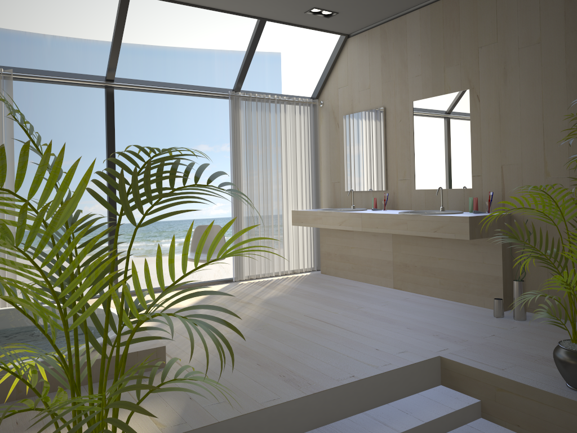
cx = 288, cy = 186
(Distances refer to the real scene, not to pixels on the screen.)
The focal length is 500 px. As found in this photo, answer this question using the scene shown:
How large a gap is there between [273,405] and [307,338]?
1053mm

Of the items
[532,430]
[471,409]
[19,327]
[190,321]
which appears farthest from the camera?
[19,327]

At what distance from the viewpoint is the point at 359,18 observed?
5.14 metres

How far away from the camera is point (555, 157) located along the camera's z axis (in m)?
3.72

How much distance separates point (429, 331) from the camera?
3.46 metres

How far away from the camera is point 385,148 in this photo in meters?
5.20

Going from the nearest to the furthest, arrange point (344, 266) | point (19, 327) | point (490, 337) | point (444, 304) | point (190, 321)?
point (190, 321) < point (490, 337) < point (19, 327) < point (444, 304) < point (344, 266)

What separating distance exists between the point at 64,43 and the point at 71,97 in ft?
5.09

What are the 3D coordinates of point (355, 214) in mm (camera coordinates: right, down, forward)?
(646, 270, 4824)

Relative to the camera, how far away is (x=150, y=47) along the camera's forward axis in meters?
15.2

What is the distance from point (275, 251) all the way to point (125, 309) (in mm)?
4257

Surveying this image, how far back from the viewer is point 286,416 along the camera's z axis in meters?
2.36

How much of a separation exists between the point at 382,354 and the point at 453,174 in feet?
6.83

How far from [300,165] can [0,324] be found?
11.2ft

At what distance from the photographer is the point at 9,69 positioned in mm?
4294

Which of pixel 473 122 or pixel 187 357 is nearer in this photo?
pixel 187 357

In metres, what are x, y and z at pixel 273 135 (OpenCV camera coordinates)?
(-0.18, -0.59, 5.75)

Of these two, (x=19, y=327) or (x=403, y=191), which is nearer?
(x=19, y=327)

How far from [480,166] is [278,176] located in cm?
232

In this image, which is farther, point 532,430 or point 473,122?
point 473,122

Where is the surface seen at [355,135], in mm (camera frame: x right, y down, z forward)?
(752, -569, 5569)

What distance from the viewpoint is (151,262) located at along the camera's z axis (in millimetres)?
15082

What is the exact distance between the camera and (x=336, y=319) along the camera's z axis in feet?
12.6
